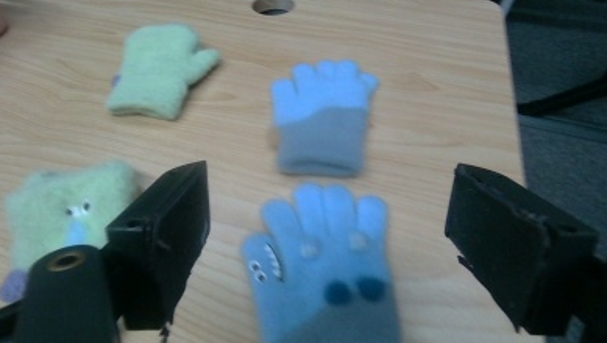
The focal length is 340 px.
Which of the spot at (x=203, y=186) and the spot at (x=425, y=206) is at the front, depth-wise?
[A] the spot at (x=425, y=206) [B] the spot at (x=203, y=186)
B
So how far away from us is the spot at (x=560, y=234) in this picture? Round it.
6 cm
How much distance lies between the spot at (x=203, y=186) and the spot at (x=74, y=44), point to point?
[A] 329 cm [B] 156 cm [C] 74 cm [D] 35 cm
D
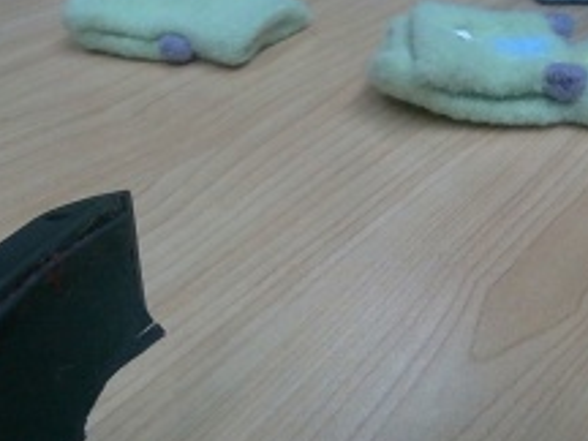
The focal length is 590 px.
Which of the spot at (x=164, y=96) and the spot at (x=475, y=423) is at the front, depth-wise?
[A] the spot at (x=164, y=96) [B] the spot at (x=475, y=423)
B
So how far away from us is the spot at (x=178, y=156) in this picture?
[A] 23 cm [B] 34 cm [C] 73 cm [D] 50 cm
A
How much distance lies between the spot at (x=583, y=303) and the spot at (x=475, y=423), point to point?
[A] 3 cm [B] 2 cm [C] 5 cm [D] 1 cm
C
